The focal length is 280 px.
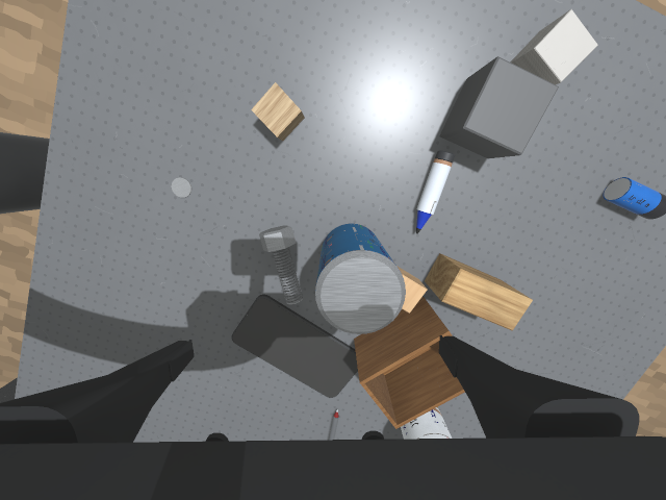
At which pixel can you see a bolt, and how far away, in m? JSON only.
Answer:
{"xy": [283, 259], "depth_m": 0.299}

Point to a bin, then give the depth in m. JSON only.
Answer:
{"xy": [412, 376], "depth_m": 0.331}

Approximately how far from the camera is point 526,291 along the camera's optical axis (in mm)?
334

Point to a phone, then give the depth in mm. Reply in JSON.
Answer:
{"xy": [296, 346], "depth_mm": 343}

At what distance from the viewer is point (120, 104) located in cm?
28.3

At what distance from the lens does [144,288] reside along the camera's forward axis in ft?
1.092

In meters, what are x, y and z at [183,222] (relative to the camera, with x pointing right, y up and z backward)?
(-0.165, 0.030, -0.313)

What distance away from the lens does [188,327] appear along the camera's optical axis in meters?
0.346

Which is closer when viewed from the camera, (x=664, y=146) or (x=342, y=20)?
(x=342, y=20)

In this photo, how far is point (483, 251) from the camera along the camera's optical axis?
0.322m

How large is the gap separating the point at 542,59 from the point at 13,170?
523mm

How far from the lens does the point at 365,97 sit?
0.281 m

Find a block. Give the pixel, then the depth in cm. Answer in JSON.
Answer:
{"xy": [412, 291], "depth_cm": 29.9}

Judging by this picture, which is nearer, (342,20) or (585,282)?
(342,20)

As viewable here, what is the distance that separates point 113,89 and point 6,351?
196.5cm

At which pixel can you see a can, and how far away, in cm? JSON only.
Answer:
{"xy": [358, 281], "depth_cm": 20.1}

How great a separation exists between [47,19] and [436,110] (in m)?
1.598

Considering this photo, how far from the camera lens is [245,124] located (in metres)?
0.288

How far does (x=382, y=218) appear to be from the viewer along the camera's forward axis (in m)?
0.312

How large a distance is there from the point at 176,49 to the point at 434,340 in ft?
1.204

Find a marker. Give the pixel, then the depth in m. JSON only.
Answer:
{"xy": [434, 186], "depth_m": 0.286}

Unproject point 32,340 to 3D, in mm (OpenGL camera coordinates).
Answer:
(-370, -111, -351)

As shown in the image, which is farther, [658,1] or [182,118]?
[658,1]
